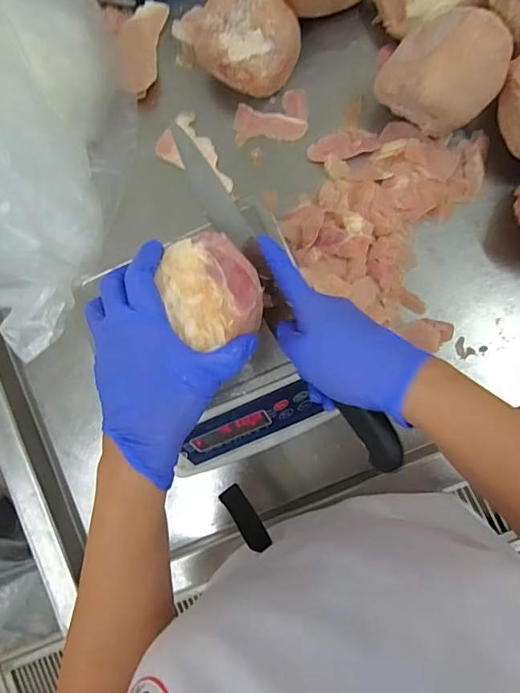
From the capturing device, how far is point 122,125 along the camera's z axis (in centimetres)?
59.2

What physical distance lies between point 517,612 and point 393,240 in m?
0.42

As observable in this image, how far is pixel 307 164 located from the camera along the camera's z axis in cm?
59.9

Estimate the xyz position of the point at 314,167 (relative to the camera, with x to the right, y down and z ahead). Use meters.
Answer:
(0.068, -0.227, 0.598)

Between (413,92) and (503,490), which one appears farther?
(413,92)

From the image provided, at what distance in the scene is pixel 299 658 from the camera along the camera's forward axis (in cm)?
21.8

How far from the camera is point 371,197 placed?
564mm

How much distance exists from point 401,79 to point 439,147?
0.323 feet

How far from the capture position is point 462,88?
48.7 centimetres

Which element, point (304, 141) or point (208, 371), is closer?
point (208, 371)

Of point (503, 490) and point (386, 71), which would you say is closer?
point (503, 490)

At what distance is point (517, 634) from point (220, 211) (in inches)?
14.26

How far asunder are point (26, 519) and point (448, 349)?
0.54 metres

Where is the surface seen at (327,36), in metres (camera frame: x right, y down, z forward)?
(0.086, -0.399, 0.611)

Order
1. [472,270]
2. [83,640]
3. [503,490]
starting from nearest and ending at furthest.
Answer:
[503,490] → [83,640] → [472,270]

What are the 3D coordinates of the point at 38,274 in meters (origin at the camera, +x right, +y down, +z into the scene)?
(-0.209, -0.068, 0.431)

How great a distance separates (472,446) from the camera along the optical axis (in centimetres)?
28.5

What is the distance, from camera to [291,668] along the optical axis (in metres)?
0.21

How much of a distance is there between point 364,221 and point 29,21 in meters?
0.41

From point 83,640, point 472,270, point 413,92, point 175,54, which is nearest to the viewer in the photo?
point 83,640

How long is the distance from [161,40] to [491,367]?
596 millimetres

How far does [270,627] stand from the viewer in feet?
0.80

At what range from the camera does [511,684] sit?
0.601ft
